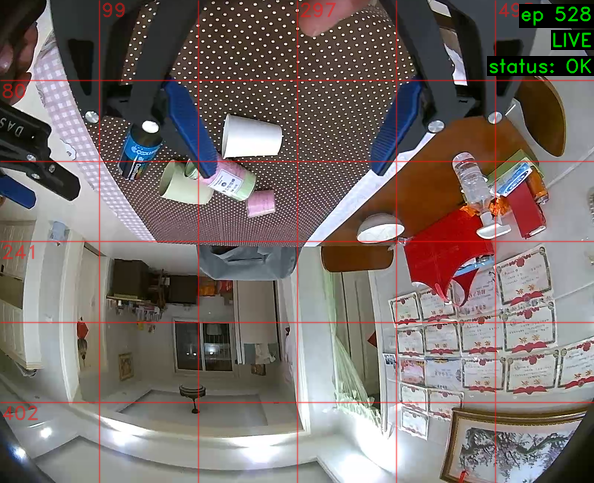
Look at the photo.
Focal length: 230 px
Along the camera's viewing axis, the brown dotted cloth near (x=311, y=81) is 27.6 cm out.
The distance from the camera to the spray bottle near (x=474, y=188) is 40.5 cm.
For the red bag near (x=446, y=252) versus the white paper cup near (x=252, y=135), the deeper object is the red bag.
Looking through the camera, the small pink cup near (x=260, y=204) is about 51.6 cm away.
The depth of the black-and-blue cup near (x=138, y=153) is 28.3 cm.
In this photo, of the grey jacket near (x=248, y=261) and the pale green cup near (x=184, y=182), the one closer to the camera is the pale green cup.
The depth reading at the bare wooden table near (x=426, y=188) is 57.9 cm.
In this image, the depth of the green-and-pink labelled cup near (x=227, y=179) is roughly 39.5 cm.
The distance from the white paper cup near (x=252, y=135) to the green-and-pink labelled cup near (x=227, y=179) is 11.0 cm.
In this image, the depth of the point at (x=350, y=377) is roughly 180.7 cm.
